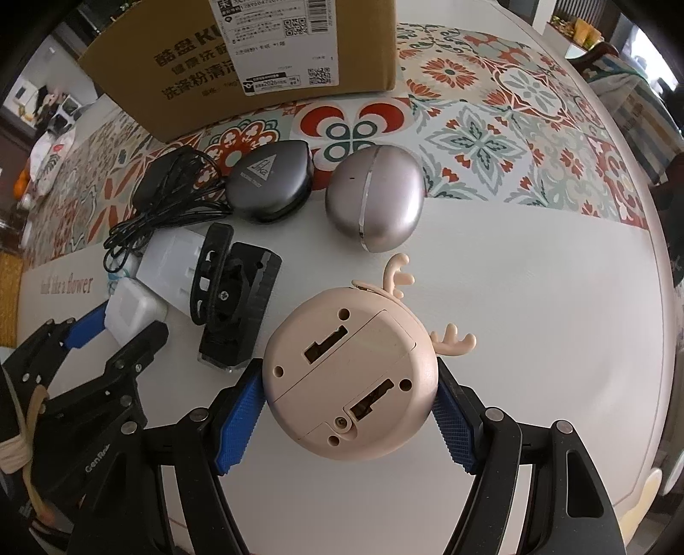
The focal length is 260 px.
[request] How far from the camera would you say the round beige deer toy at (x=355, y=340) is? Reply in plain English.
[reply] From the look of it, the round beige deer toy at (x=355, y=340) is 90 millimetres from the camera.
[request] distance camera the point at (x=343, y=460)
Reply in plain English.
[reply] Along the camera's viewing axis, the point at (x=343, y=460) is 86 millimetres out.
[request] Find which of the point at (x=267, y=354) and the point at (x=508, y=278) lies farther from the camera. Reply in plain English.
[reply] In this photo, of the point at (x=267, y=354) and the point at (x=508, y=278), the more distant one is the point at (x=508, y=278).
[request] Check whether the distance from the camera to the point at (x=312, y=418) is below 40 millimetres. True or false?
[reply] false
